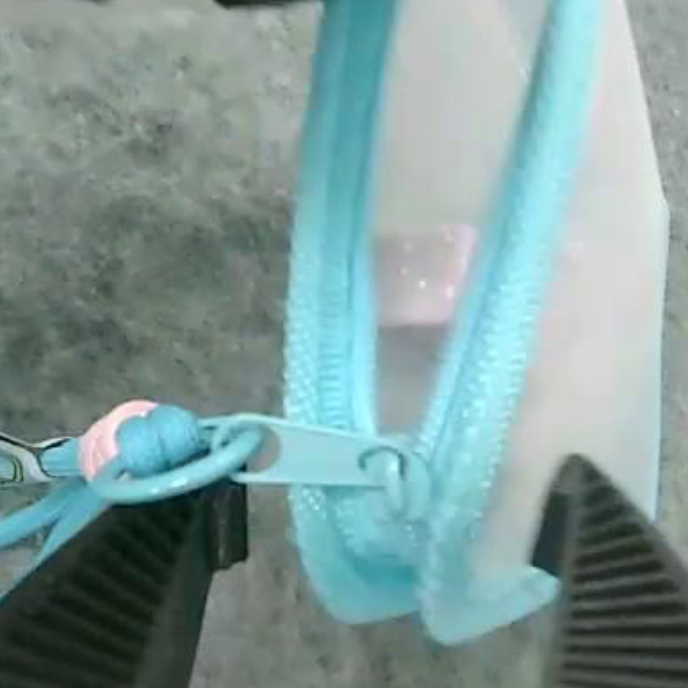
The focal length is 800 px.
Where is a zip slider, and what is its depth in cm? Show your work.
Position in the image: (311, 455)
Edge pixels: (212, 440), (429, 483)
Span in pixels = √((429 − 212)² + (483 − 440)²) = 221 px
Real span ≈ 2.9 cm
Depth = focal length × real span ÷ span in pixels = 800 × 2.9 ÷ 221 = 10.5 cm
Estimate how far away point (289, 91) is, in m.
0.26
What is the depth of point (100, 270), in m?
0.22
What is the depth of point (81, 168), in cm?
22.1
